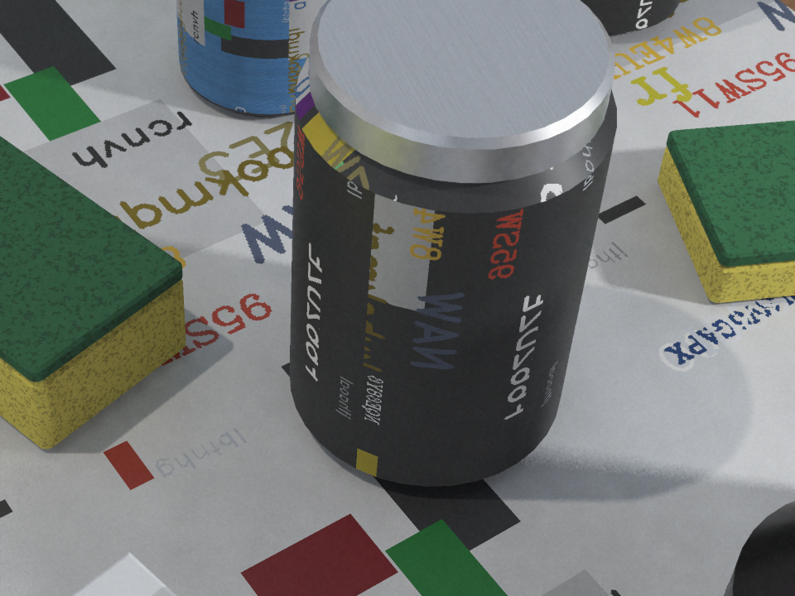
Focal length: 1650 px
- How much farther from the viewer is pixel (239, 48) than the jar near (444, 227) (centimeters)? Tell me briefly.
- I'd say 17.0 centimetres.
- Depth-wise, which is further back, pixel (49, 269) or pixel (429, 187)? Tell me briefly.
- Looks like pixel (49, 269).
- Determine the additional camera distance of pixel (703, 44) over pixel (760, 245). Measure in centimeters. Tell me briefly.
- That's about 11.2 centimetres.
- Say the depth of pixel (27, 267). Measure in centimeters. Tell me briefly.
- The depth is 49.6 centimetres.
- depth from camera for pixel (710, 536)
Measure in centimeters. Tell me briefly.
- Somewhere near 49.1 centimetres.
